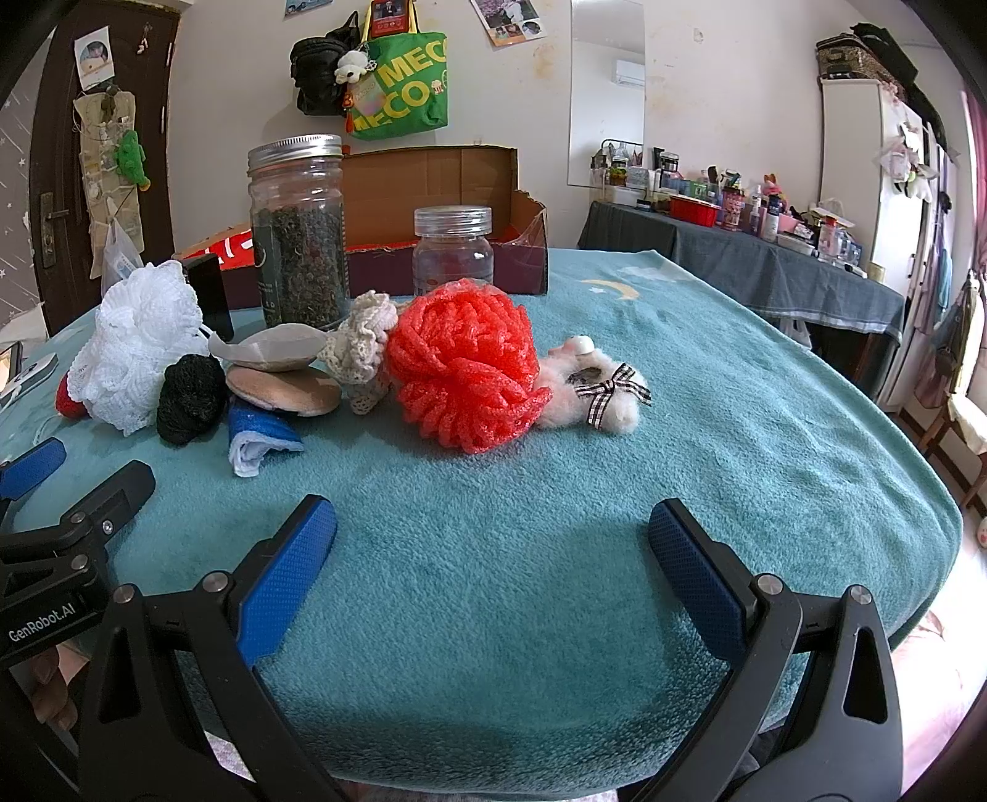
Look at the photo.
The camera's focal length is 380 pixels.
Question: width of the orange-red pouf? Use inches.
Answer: Somewhere near 2.0 in.

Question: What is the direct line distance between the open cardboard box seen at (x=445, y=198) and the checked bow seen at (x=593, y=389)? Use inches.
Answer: My estimate is 17.4 in.

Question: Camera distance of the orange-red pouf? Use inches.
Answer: Around 4.8 in.

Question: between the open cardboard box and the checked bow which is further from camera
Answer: The open cardboard box, by depth.

